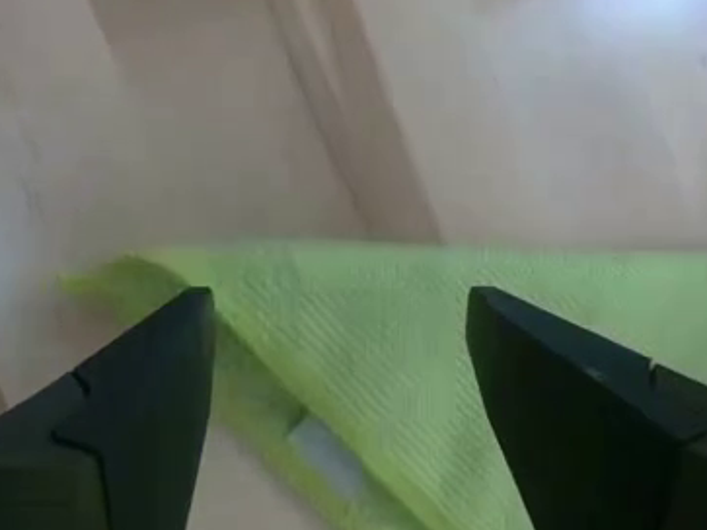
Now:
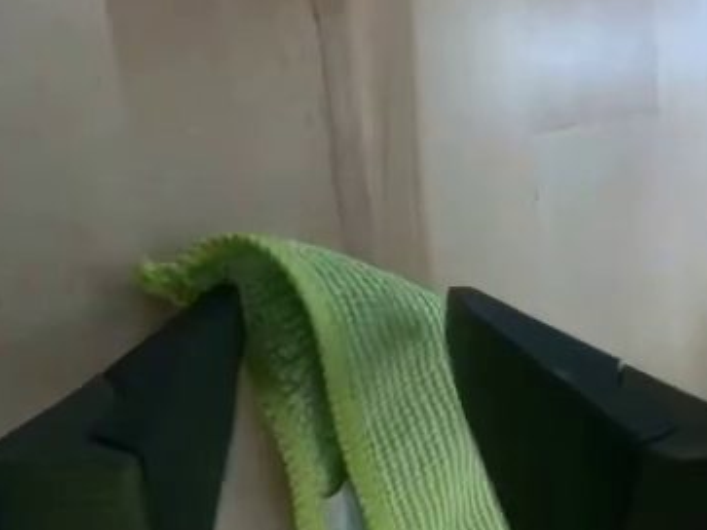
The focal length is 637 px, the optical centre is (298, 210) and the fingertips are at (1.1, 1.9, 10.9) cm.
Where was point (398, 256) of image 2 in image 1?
[386, 174]
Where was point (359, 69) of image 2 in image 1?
[302, 6]
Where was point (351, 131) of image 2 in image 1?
[306, 50]
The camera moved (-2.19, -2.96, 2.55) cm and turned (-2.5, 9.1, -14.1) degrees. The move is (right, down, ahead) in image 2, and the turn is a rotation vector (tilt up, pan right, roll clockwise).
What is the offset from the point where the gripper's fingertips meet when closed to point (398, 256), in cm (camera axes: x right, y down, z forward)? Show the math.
Match in image 1: (386, 174)
Lens distortion: small
Without the rotation = (386, 174) rotated by (2.5, -9.1, 14.1) degrees = (295, 157)
Parallax in x = 295 - 398 = -103 px
Pixels from centre = 295 - 298 = -3 px
Depth = (focal length * move right - pixels from centre * move ahead) / parallax = (637 * (-2.19) - (-3) * 2.55) / (-103) = (-1395.03 - (-7.65)) / (-103) = -1387.38 / (-103) = 13.5 cm
Right of the camera = (x - centre x) * depth / focal length = (398 - 298) * 13.5 / 637 = 2.1 cm
Down from the camera = (y - centre y) * depth / focal length = (256 - 210) * 13.5 / 637 = 1.0 cm
From the fingertips = (right, down, depth) - fingertips = (2.1, 1.0, 13.5) - (1.1, 1.9, 10.9) = (1.0, -0.9, 2.6) cm
If I closed now, would that point be between the fingertips? no
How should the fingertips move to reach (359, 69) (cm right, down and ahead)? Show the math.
Match in image 1: (302, 6)
Lens distortion: small
Without the rotation = (302, 6) rotated by (2.5, -9.1, 14.1) degrees = (255, -31)
Parallax in x = 255 - 359 = -104 px
Pixels from centre = 255 - 298 = -43 px
Depth = (focal length * move right - pixels from centre * move ahead) / parallax = (637 * (-2.19) - (-43) * 2.55) / (-104) = (-1395.03 - (-109.65)) / (-104) = -1285.38 / (-104) = 12.4 cm
Right of the camera = (x - centre x) * depth / focal length = (359 - 298) * 12.4 / 637 = 1.2 cm
Down from the camera = (y - centre y) * depth / focal length = (69 - 210) * 12.4 / 637 = -2.7 cm
From the fingertips = (right, down, depth) - fingertips = (1.2, -2.7, 12.4) - (1.1, 1.9, 10.9) = (0.1, -4.6, 1.5) cm
If I closed now, would that point be between the fingertips? no
